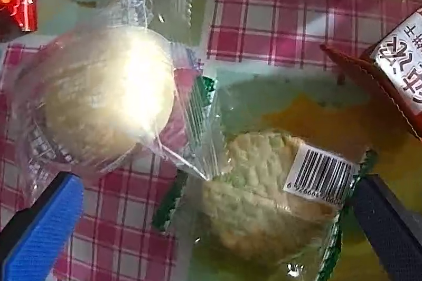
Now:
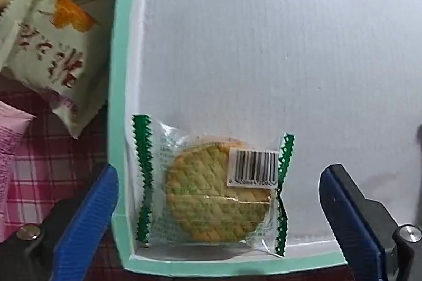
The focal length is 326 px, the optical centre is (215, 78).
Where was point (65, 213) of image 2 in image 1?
on the gripper
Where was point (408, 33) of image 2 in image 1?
out of view
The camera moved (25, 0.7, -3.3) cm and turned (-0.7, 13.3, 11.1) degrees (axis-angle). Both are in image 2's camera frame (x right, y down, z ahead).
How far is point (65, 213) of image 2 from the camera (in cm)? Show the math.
Match in image 1: it moves with the camera, so can't triangulate
Estimated depth ~ 8.1 cm
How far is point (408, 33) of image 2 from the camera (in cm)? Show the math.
Match in image 1: out of view, so can't triangulate
Estimated depth ~ 19.2 cm
